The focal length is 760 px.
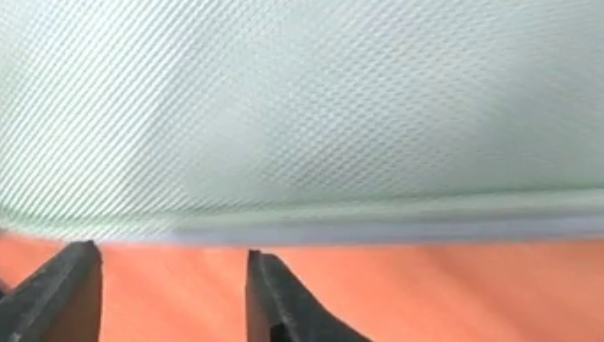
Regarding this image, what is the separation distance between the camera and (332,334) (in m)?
0.098

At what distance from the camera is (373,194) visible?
0.149 meters

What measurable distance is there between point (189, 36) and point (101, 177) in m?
0.037

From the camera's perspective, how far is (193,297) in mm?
276

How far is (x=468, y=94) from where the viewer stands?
0.456 feet

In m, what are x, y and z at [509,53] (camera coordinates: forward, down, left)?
(0.136, -0.020, -0.035)

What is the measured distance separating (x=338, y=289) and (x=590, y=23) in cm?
14.5

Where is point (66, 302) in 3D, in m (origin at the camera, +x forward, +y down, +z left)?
(0.112, 0.020, 0.036)

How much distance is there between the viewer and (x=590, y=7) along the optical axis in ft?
0.434

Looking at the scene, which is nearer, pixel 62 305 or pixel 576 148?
pixel 62 305

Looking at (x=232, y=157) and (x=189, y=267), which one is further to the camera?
(x=189, y=267)

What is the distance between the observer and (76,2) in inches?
6.04

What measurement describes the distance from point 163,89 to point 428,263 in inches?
4.90

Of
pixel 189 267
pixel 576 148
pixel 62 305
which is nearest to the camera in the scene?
pixel 62 305

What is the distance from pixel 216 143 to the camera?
152 mm

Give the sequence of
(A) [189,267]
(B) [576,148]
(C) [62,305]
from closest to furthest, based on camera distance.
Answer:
1. (C) [62,305]
2. (B) [576,148]
3. (A) [189,267]

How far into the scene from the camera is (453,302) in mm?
245

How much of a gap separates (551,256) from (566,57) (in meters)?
0.112

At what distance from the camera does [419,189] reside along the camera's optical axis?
146 millimetres

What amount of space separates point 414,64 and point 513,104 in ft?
0.060

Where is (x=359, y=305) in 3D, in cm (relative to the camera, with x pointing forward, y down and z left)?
(25.6, 4.5, -1.8)

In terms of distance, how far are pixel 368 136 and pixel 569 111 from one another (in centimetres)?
3.5

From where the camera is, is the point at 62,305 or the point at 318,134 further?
the point at 318,134
